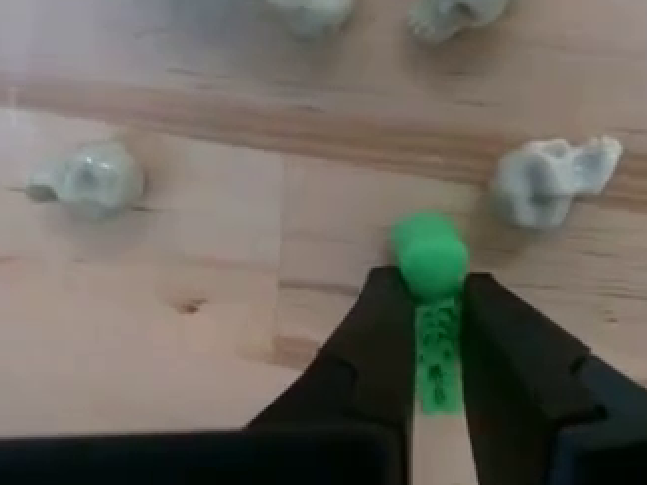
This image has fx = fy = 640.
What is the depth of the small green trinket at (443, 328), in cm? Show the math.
Actual size ≈ 3.5 cm
Edges: (424, 214), (458, 412)
Size in the image = sqrt((458 - 424)^2 + (412 - 214)^2) = 201 px
Depth = focal length * actual size / size in the image = 640 * 3.5 / 201 = 11.1 cm
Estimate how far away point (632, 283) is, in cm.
10.8
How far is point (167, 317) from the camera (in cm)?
12.3
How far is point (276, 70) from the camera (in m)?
0.102
